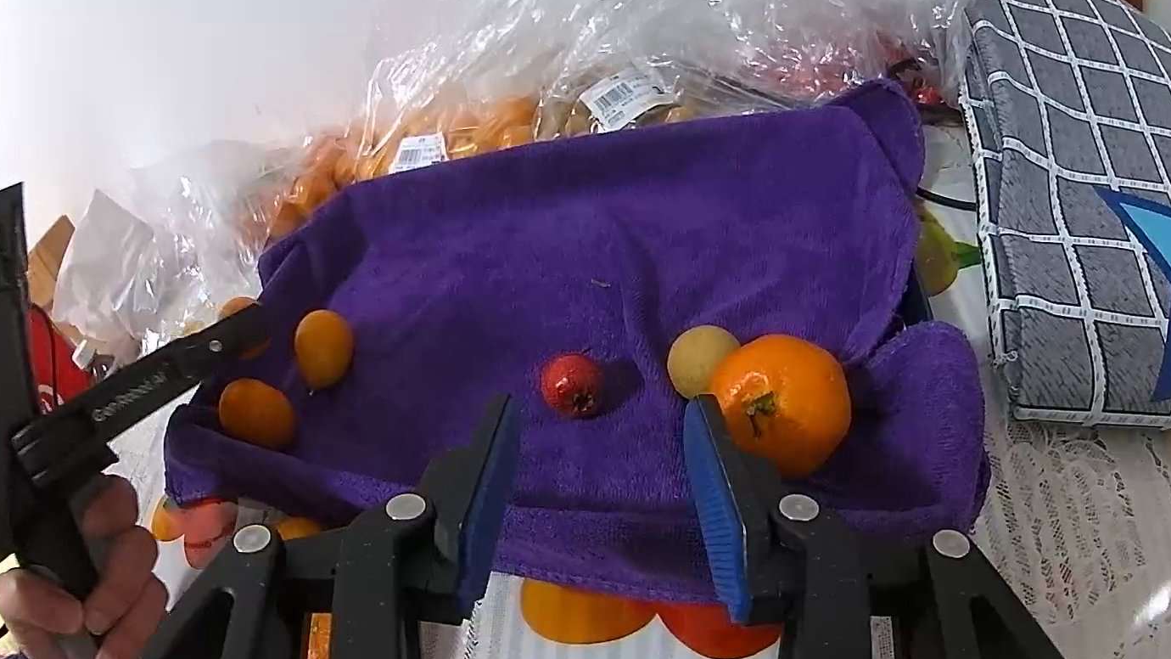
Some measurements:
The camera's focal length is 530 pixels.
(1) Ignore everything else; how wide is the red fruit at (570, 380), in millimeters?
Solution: I'd estimate 22 mm.
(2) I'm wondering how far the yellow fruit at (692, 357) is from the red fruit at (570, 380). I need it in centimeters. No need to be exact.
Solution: Roughly 4 cm in a straight line.
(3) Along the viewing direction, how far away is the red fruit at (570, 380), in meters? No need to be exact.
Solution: Roughly 0.18 m from the viewpoint.
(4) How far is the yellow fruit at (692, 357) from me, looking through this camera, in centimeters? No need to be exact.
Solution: The yellow fruit at (692, 357) sits about 17 cm away.
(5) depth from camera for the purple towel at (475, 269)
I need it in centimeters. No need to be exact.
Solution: Around 27 cm.
